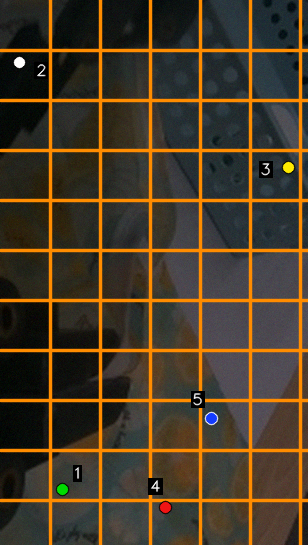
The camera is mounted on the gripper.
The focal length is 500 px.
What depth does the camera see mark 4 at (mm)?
285 mm
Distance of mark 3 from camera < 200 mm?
no
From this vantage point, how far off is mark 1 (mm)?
244 mm
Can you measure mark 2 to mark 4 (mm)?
252 mm
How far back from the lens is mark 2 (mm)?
128 mm
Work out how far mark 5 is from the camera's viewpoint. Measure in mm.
327 mm
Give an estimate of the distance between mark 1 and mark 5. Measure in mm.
120 mm
